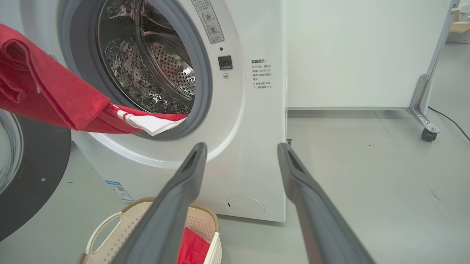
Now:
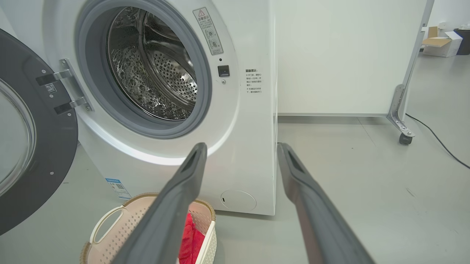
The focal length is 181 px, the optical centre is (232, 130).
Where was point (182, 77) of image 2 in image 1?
[184, 70]
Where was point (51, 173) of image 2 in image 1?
[43, 179]
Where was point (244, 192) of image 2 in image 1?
[251, 197]
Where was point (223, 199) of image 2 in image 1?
[228, 204]
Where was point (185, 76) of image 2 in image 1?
[187, 69]
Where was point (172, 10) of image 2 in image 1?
out of view
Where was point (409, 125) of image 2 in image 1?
[432, 119]
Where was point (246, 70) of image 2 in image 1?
[252, 61]
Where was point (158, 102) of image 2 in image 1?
[158, 99]
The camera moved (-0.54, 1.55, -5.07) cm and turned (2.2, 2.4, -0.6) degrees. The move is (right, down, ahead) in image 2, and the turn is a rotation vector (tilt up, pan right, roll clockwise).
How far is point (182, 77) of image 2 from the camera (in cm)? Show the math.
Same point in image 1: (184, 70)
Lens distortion: small
Without the rotation = (184, 70) rotated by (-2.2, -2.4, 0.6) degrees = (177, 76)
Parallax in x = 177 − 182 = -5 px, too small to triangulate
Estimated depth ≈ 72.6 cm
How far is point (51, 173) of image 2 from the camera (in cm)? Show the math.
Same point in image 1: (43, 179)
Lens distortion: too large to triangulate
Estimated depth ≈ 39.1 cm
